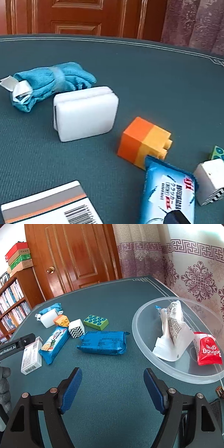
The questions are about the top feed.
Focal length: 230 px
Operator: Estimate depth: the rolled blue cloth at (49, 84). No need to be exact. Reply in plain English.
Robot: It's about 250 mm away.
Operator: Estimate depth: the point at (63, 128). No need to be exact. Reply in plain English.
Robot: It's about 210 mm away.
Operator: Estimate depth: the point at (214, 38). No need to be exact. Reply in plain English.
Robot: It's about 541 mm away.
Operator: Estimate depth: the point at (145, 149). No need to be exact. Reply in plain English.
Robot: It's about 199 mm away.
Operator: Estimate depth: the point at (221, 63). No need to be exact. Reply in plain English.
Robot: It's about 518 mm away.
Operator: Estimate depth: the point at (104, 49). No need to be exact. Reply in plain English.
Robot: It's about 439 mm away.
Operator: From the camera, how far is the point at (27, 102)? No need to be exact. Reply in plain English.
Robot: Approximately 235 mm.
